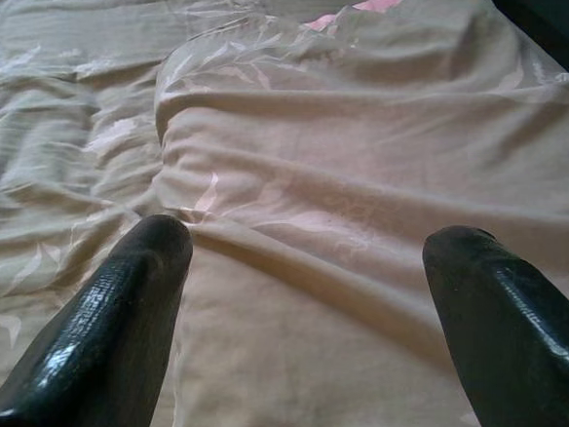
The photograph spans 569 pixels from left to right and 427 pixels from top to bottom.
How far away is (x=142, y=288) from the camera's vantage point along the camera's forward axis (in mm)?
68

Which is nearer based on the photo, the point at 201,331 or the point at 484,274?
the point at 484,274

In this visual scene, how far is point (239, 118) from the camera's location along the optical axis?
340 millimetres

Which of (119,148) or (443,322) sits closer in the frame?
(443,322)

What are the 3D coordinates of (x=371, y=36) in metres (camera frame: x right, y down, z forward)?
(0.085, -0.172, 0.381)

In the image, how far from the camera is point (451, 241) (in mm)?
92

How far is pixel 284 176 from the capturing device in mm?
291

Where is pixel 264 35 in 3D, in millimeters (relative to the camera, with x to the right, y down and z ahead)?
(-21, -184, 404)

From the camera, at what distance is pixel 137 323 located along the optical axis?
0.214ft

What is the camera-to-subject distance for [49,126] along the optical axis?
491 mm

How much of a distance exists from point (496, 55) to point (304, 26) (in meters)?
0.185

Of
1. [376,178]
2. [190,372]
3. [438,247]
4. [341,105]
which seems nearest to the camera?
[438,247]

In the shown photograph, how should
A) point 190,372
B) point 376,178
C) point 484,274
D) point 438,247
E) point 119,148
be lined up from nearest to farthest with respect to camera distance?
1. point 484,274
2. point 438,247
3. point 190,372
4. point 376,178
5. point 119,148

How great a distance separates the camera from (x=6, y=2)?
662 mm

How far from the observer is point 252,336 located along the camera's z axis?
229mm

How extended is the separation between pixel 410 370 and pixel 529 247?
10.8cm

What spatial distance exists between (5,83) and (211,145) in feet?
1.345

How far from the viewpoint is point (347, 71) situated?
1.165 ft

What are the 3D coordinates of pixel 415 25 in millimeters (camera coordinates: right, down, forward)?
(126, -181, 377)

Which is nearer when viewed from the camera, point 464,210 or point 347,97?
point 464,210

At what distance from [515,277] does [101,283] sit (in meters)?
0.073

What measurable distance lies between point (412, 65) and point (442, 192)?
0.466 feet

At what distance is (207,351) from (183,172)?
0.504ft
